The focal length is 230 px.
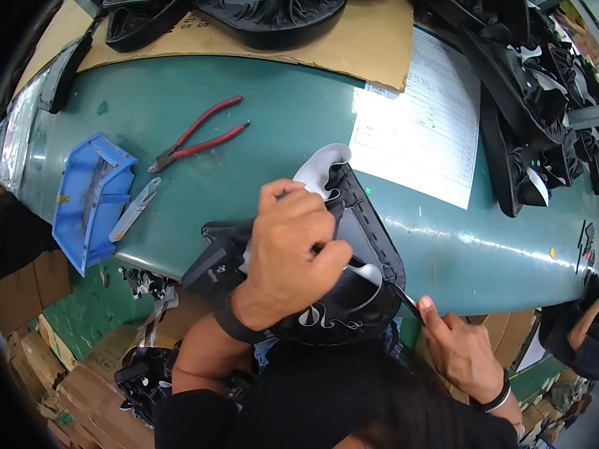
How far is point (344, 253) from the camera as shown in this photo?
0.172 m

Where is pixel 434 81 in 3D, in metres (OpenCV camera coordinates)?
(0.205, -0.229, 0.266)

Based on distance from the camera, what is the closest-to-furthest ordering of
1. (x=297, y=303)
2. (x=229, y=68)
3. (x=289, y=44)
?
(x=297, y=303) → (x=289, y=44) → (x=229, y=68)

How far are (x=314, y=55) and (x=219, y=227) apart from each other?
248 mm

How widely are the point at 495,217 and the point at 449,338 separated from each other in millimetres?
259

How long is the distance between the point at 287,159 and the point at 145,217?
22.4 cm

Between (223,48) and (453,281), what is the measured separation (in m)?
0.498

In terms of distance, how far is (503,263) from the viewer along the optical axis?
303 mm

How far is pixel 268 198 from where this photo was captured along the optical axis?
0.205m

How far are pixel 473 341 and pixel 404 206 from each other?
7.72 inches

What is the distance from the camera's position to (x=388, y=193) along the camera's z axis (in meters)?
0.285

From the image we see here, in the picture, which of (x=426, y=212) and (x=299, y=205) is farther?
(x=426, y=212)

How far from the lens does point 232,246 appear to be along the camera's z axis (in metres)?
0.230

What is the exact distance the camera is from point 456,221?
29.1 centimetres

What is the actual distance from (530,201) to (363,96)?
0.301 meters

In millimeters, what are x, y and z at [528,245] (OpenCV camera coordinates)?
(472, 49, 301)

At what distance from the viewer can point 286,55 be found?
0.246 metres

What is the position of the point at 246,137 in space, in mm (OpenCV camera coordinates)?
(-70, -109, 275)

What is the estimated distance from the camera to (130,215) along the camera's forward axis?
26.1cm

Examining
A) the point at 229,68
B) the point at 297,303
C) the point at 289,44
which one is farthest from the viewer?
the point at 229,68

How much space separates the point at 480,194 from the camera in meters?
0.286

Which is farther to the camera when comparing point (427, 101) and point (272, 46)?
point (427, 101)

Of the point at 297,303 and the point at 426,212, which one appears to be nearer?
the point at 297,303
